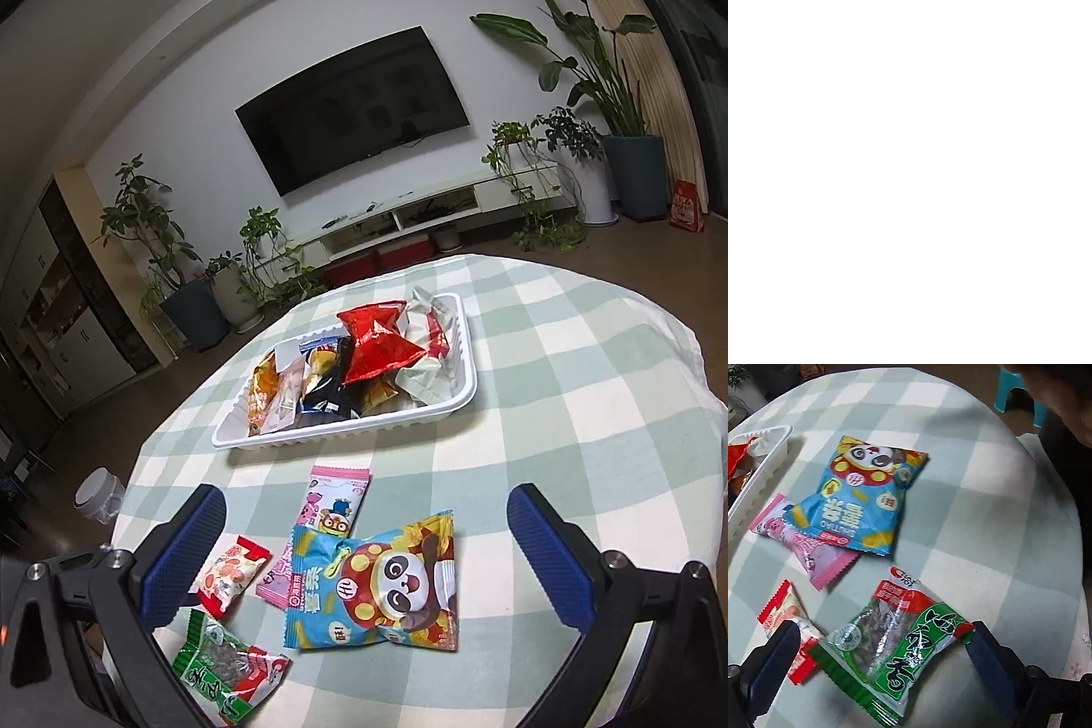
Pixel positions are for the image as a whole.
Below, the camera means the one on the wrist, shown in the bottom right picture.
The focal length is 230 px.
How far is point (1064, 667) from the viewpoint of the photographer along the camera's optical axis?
0.099 metres

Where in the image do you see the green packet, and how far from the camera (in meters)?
[893, 651], 0.110 meters

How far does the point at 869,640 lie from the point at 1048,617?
4.18 inches

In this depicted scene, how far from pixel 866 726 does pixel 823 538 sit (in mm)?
129

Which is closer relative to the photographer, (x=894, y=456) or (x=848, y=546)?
(x=848, y=546)

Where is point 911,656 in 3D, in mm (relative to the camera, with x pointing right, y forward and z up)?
(2, 107, -56)

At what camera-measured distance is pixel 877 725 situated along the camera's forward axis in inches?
4.20

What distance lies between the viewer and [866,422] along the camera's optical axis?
228 mm

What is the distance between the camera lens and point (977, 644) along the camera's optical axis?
0.100 m

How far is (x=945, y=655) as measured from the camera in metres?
0.119

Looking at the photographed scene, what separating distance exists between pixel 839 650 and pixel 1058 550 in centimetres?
14.7

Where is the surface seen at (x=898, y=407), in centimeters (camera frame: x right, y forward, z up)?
(-0.9, 22.8, 15.9)

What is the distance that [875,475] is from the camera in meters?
0.157

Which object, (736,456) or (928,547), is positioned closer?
(928,547)

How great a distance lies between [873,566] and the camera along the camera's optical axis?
153 millimetres

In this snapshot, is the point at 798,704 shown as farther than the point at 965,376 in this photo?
No

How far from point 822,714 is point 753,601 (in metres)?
0.115

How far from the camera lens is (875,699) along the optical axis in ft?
0.320
